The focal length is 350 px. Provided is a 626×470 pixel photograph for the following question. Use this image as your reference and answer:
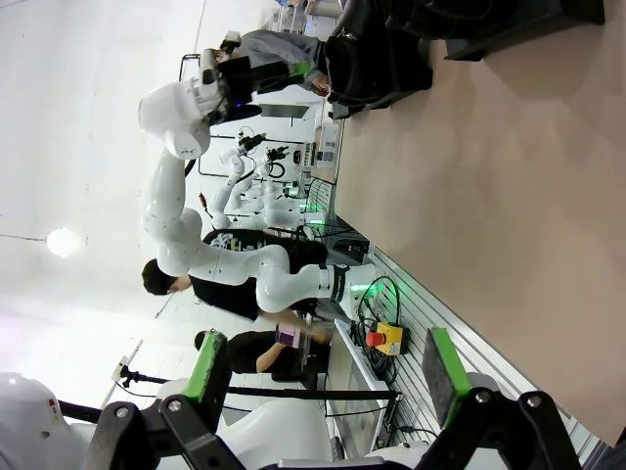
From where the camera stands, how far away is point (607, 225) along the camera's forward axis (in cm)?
22.0

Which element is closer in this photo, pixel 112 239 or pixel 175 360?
pixel 175 360

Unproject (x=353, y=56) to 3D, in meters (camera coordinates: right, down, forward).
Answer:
(0.073, -0.341, 0.589)

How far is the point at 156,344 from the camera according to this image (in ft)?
12.24

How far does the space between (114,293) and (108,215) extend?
109.6 cm

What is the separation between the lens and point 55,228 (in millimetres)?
4009

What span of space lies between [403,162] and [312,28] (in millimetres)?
4312

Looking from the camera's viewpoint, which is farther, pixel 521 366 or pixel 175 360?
pixel 175 360

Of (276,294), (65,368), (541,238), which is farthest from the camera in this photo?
(65,368)

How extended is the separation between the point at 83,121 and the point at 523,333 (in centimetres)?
508.5

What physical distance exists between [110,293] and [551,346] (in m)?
5.21

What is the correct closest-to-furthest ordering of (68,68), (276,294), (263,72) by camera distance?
(263,72), (276,294), (68,68)

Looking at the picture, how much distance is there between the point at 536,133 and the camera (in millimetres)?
314

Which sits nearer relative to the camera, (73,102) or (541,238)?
(541,238)

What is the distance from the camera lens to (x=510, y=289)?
0.35 m

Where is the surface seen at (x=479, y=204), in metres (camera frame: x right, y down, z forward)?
(0.213, -0.048, 0.420)

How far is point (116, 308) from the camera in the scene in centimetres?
437.0

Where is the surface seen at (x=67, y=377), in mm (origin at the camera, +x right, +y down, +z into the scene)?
(-2514, 1386, 2816)

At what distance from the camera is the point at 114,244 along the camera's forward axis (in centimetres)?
431.0

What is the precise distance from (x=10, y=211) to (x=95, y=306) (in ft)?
6.26

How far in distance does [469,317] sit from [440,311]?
34.4cm

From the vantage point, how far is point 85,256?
13.844 feet

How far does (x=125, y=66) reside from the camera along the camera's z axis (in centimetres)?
381.7
